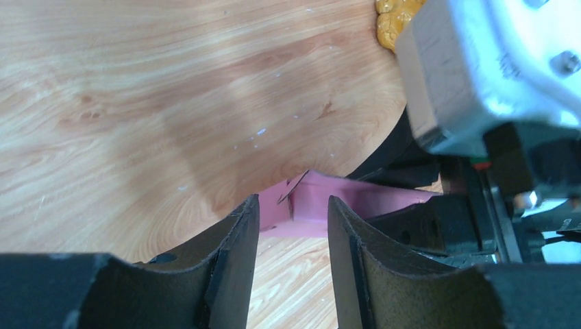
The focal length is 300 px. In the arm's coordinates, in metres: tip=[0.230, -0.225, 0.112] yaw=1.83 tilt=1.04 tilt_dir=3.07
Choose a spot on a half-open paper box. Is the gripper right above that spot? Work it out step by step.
Half-open paper box: pixel (293, 200)
Going straight down, the gripper lands at: (230, 194)
Error right in the image ≈ 0.012 m
Error up in the image ≈ 0.000 m
Image right, in the arm's axes = (cos(yaw), sin(yaw)) = (cos(1.83), sin(1.83)) = (-0.256, 0.967)
Image up, in the arm's axes = (-sin(yaw), cos(yaw)) = (-0.967, -0.256)
Move = error right * image right + error up * image up = 0.012 * (-0.256, 0.967) + 0.000 * (-0.967, -0.256) = (-0.003, 0.012) m
Target = tip + move = (0.230, -0.225) + (-0.003, 0.012) = (0.227, -0.213) m
Distance to move = sqrt((-0.003)^2 + 0.012^2) = 0.012 m
Lined up (within 0.02 m)? 0.012 < 0.02, so yes
